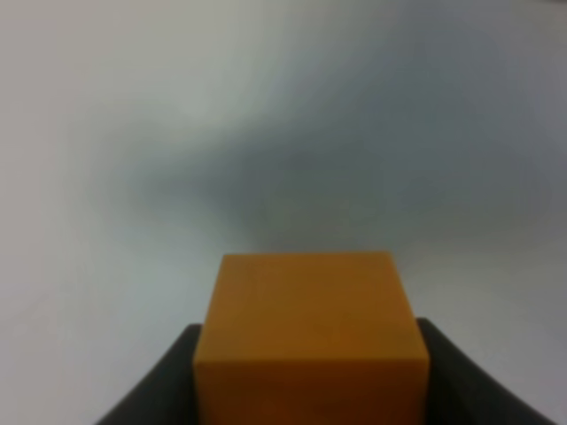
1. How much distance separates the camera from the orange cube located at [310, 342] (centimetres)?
approximately 10.7 cm
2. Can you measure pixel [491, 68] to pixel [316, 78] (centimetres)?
approximately 5.0 cm
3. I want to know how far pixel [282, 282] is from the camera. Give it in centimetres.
approximately 12.6 cm
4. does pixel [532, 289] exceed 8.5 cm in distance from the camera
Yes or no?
yes
